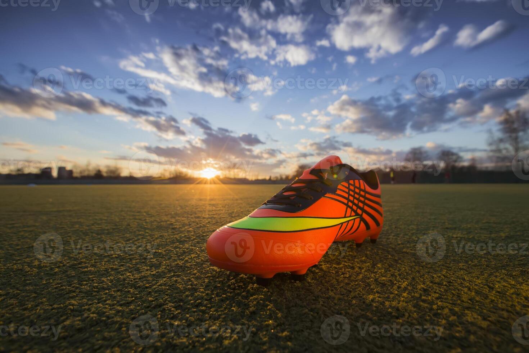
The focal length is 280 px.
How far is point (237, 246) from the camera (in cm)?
26.8
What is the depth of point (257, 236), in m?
0.274
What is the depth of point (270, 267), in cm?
26.3
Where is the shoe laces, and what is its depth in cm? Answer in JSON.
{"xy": [301, 189], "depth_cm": 35.1}
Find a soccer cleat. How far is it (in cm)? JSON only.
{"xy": [301, 222], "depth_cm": 30.2}
